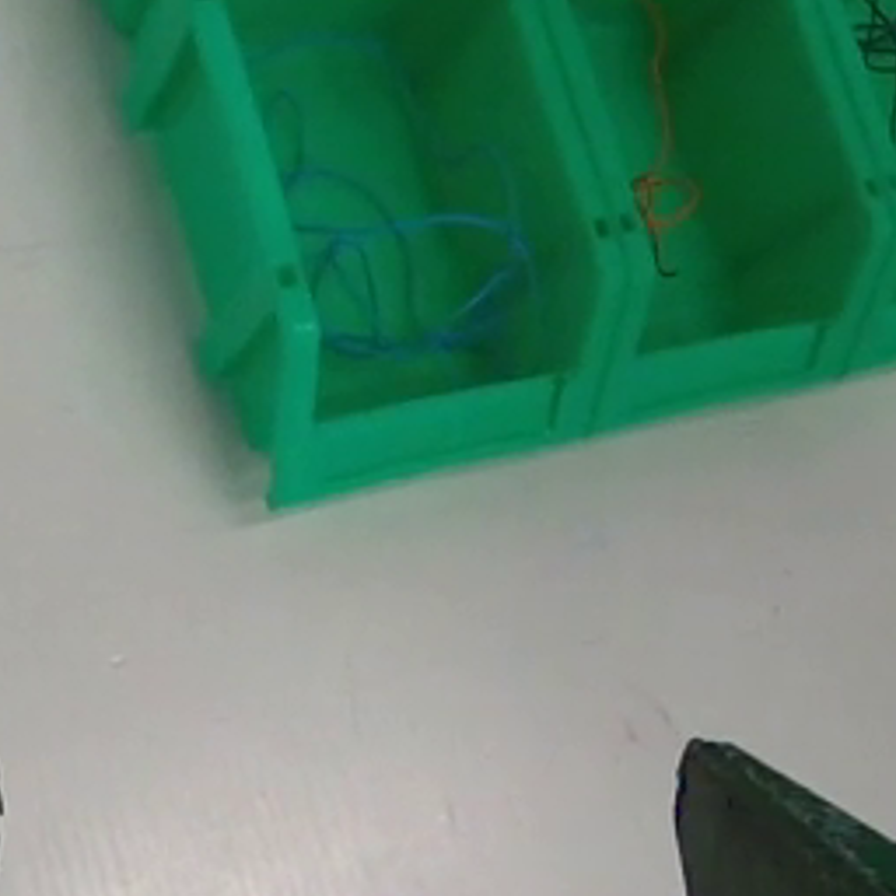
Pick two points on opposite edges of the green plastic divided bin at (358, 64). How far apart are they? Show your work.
Actual size ≈ 12.9 cm
Opposite edges: (182, 216), (570, 109)
Apparent size = √((570 − 182)² + (216 − 109)²) = 402 px
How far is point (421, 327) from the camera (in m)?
0.487
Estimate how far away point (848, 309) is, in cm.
50.2
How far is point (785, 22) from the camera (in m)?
0.494
